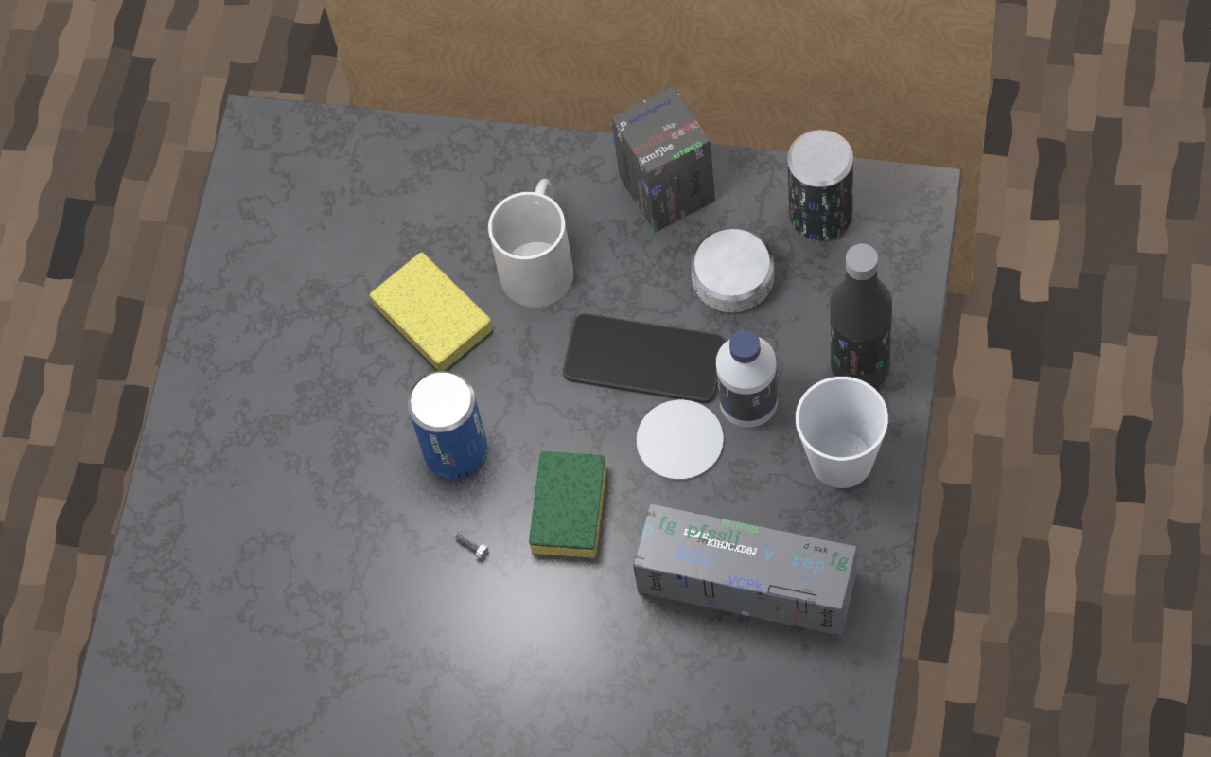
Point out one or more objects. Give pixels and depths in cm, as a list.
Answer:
- can (447,424): 275.3 cm
- sponge (568,504): 280.9 cm

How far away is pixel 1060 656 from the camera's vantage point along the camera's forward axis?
12.033 ft

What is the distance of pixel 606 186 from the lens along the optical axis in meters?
2.995

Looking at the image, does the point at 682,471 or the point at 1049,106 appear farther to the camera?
the point at 1049,106

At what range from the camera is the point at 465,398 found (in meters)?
2.763

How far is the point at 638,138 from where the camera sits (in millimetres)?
2872

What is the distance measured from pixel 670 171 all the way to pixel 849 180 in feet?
0.593

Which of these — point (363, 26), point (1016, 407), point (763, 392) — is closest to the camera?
point (763, 392)

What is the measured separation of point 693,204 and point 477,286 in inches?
9.49

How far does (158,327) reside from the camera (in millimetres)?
3977

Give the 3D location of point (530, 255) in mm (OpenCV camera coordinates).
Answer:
(-78, -128, 2961)

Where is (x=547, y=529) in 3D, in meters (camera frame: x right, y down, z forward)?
(-0.057, 0.149, 2.799)

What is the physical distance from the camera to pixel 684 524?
2743 millimetres

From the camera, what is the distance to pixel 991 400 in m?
3.832

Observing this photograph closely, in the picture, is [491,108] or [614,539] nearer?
[614,539]

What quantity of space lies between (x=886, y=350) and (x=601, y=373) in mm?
294

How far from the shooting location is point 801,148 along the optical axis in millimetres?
2857

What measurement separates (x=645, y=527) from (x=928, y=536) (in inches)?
42.62
